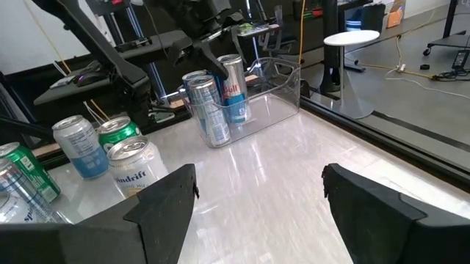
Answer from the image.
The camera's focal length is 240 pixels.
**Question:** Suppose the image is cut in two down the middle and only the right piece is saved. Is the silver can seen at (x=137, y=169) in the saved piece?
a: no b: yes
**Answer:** a

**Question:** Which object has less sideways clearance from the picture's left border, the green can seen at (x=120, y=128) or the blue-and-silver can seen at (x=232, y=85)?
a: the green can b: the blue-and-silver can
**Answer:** a

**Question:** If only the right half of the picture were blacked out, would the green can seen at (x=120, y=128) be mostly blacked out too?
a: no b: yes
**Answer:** a

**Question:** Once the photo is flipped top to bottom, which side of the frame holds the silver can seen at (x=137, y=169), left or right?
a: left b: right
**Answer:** a

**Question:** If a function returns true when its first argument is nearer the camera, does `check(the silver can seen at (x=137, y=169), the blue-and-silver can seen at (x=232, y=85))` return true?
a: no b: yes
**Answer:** b

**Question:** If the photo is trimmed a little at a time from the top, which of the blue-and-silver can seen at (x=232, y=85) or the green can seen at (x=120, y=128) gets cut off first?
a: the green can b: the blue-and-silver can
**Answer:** b

